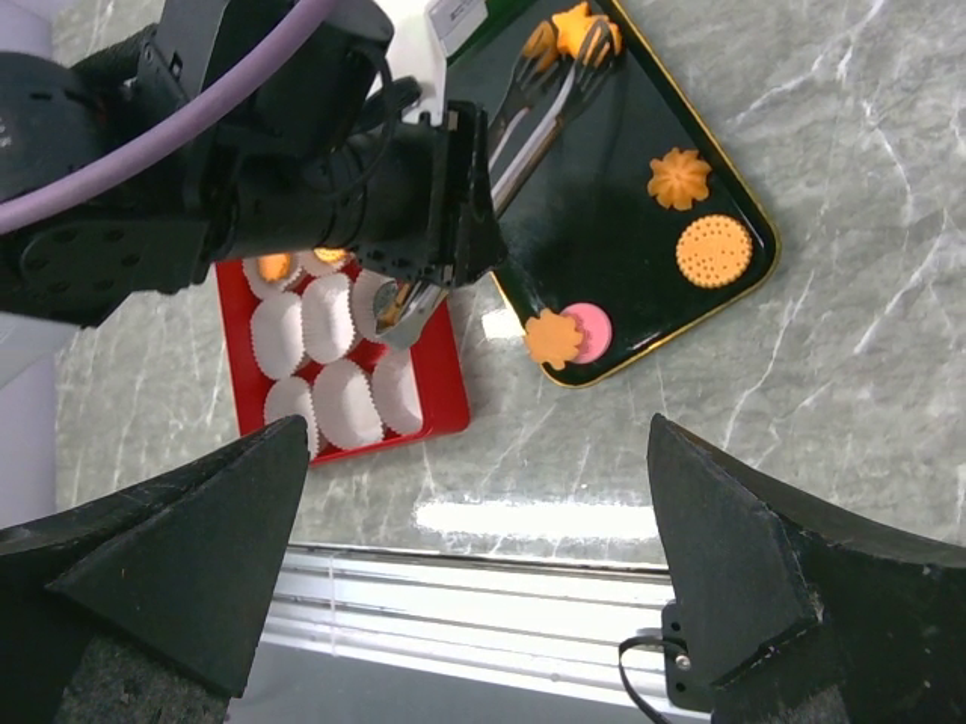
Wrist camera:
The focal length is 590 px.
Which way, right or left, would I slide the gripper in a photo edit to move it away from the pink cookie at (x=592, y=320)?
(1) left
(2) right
1
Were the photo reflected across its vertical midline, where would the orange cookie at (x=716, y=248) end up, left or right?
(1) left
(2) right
1
